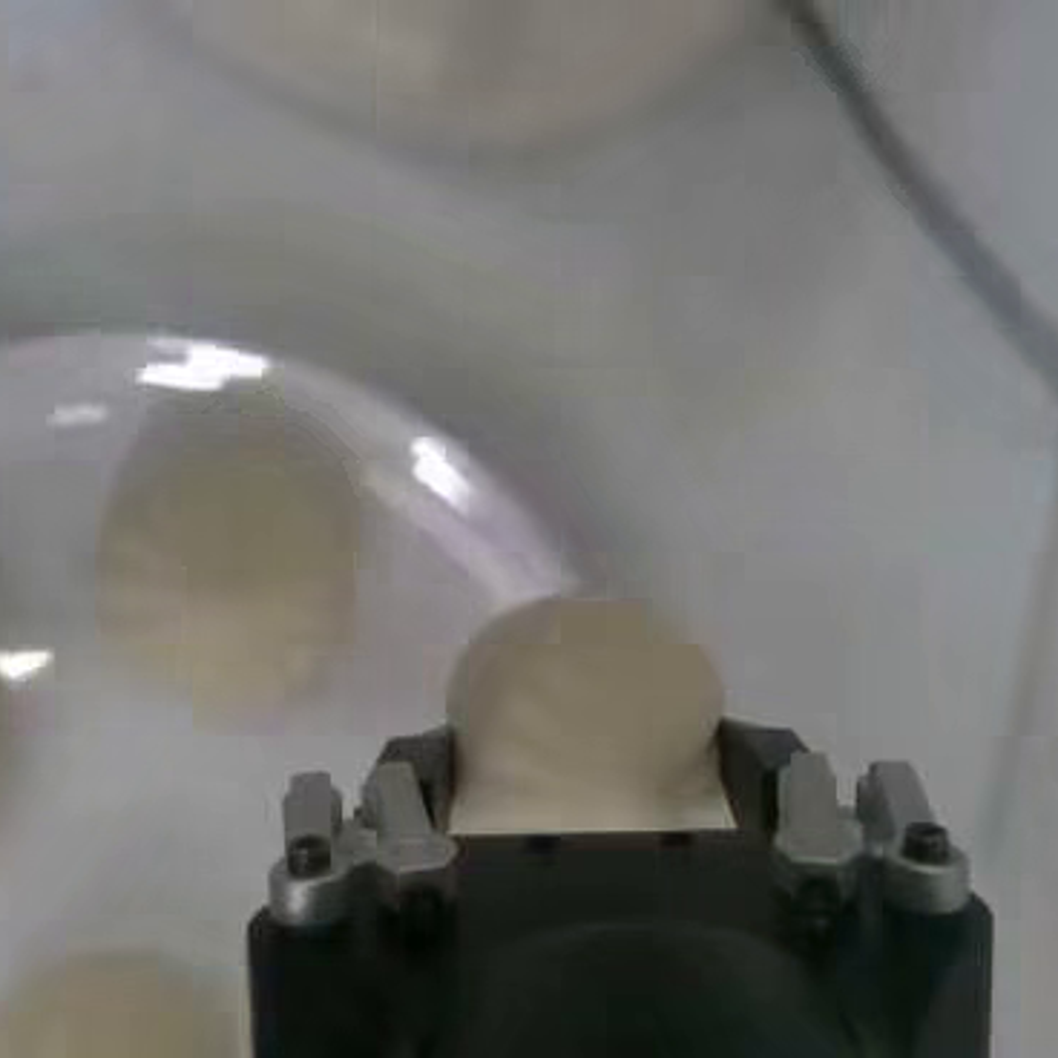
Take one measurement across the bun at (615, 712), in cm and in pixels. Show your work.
Physical size ≈ 6.6 cm
Endpoints: (450, 717), (720, 710)
Size in the image = √((720 − 450)² + (717 − 710)²) = 270 px
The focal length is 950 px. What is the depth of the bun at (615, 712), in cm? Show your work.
Distance from the camera = focal length × physical size ÷ size in the image = 950 × 6.6 ÷ 270 = 23.2 cm
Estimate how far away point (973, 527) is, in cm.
40.8
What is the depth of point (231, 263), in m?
0.323
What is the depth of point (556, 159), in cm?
35.7
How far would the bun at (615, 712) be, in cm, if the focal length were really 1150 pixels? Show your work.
Distance from the camera = focal length × physical size ÷ size in the image = 1150 × 6.6 ÷ 270 = 28.1 cm
